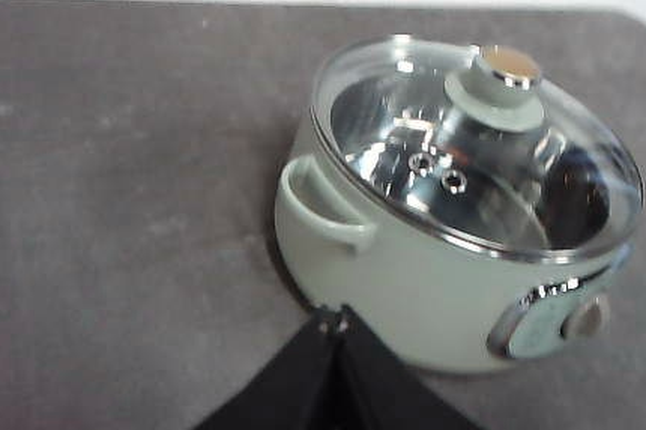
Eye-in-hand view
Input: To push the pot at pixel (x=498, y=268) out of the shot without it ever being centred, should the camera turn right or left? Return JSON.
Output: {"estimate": "left"}
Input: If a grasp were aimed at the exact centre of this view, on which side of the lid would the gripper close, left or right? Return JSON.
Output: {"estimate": "left"}
